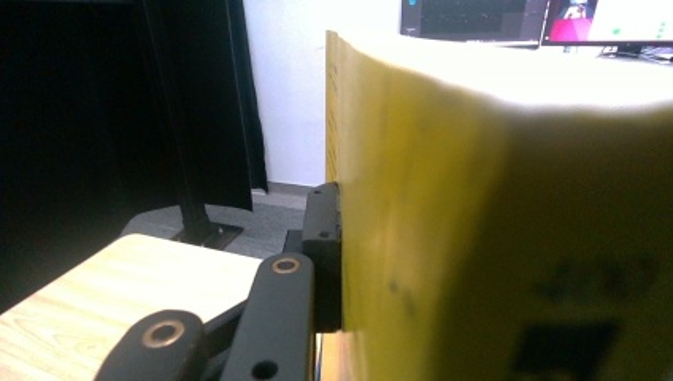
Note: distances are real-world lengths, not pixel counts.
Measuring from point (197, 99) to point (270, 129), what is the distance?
58.0 centimetres

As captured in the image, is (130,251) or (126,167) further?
(126,167)

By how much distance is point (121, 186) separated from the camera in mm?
1449

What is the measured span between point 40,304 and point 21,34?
1010 millimetres

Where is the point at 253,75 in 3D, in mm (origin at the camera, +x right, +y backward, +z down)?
(-451, -1880, -625)

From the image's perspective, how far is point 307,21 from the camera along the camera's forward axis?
1.66 meters

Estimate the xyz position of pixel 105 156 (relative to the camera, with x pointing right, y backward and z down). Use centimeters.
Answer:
(-91.3, -135.8, -13.3)

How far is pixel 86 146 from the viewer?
4.203 feet

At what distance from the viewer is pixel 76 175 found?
1.26 meters

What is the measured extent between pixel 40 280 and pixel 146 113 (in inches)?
28.67

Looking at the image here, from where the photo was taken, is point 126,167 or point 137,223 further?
point 137,223

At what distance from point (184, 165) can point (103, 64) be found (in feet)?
1.60

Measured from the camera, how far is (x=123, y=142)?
142.4 cm

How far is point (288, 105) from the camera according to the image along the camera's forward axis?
6.202ft

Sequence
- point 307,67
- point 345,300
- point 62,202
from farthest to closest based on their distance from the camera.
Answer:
1. point 307,67
2. point 62,202
3. point 345,300

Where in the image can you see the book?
(492,215)

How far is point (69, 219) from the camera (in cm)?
125.9

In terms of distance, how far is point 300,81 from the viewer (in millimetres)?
1806
